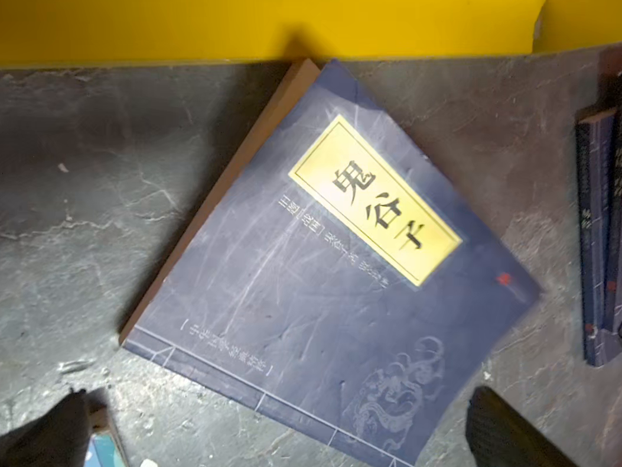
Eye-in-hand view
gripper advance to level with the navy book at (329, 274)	7.9 centimeters
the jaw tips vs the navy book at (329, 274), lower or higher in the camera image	lower
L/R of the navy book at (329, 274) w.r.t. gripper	right
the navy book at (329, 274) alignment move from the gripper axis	right 2.4 centimeters / down 2.5 centimeters
